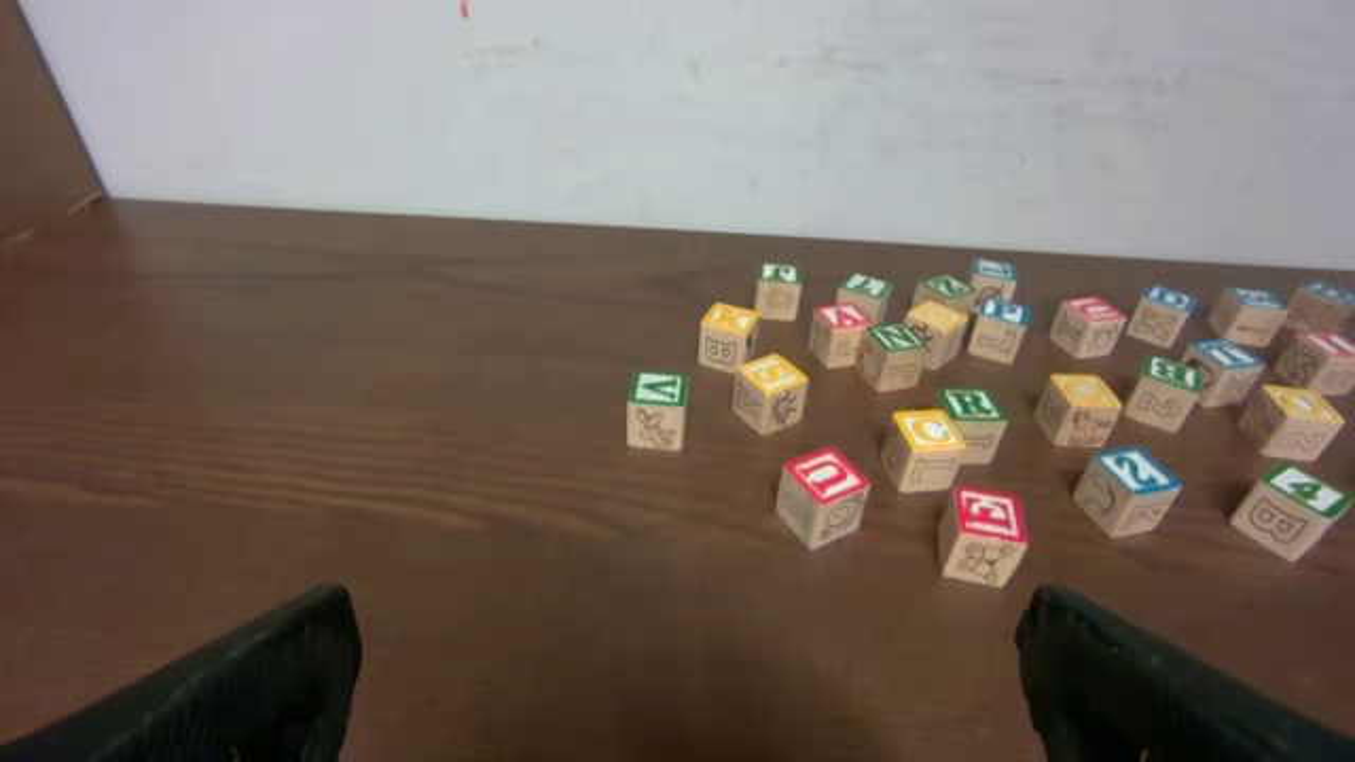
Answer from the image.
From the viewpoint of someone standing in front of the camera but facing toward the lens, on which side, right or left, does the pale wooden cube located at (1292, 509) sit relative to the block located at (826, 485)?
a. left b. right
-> a.
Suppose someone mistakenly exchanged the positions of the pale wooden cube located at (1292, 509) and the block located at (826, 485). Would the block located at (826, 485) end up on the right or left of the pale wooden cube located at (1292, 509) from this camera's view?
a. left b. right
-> b.
